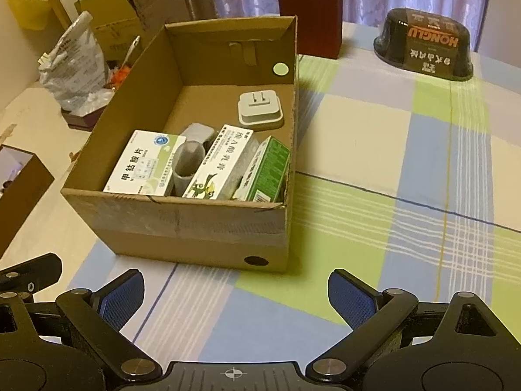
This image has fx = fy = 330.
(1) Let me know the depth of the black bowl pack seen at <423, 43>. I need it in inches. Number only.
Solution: 18.3
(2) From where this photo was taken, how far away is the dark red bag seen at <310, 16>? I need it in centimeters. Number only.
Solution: 50.2
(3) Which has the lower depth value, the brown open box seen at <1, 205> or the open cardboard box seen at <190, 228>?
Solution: open cardboard box
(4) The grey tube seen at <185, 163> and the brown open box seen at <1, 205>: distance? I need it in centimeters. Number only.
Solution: 69.9
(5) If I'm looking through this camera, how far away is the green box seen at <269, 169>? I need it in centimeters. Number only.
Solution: 32.3
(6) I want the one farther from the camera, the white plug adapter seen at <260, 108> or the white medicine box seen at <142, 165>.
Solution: white plug adapter
